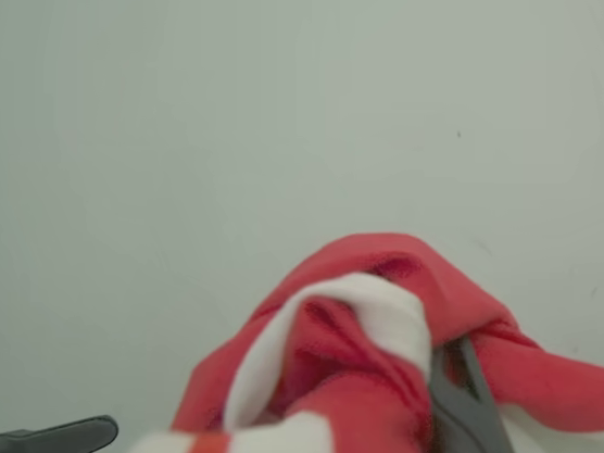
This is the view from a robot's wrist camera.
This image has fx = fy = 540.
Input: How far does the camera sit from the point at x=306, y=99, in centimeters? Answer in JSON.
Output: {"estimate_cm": 75.2}
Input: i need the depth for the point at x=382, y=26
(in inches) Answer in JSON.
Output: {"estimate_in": 27.6}
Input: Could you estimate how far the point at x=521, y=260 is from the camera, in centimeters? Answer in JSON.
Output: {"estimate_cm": 70.7}
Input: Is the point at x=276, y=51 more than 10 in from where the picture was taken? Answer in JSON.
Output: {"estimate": true}
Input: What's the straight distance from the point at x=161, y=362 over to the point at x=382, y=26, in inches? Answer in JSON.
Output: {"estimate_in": 24.2}
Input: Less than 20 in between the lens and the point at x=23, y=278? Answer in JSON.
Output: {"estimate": false}
